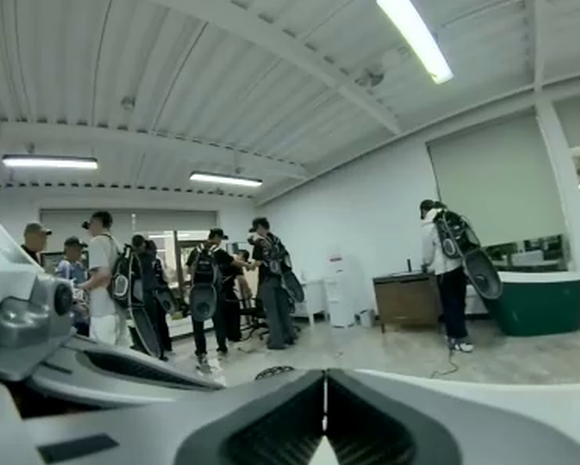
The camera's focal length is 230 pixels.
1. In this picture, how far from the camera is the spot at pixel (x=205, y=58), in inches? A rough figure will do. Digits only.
72
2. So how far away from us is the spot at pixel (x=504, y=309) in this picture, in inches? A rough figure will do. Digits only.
65
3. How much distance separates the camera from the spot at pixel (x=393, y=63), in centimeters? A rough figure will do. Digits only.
173
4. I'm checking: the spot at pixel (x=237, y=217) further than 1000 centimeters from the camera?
no
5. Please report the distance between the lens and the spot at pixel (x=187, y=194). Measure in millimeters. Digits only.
4657
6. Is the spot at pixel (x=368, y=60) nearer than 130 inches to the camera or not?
yes
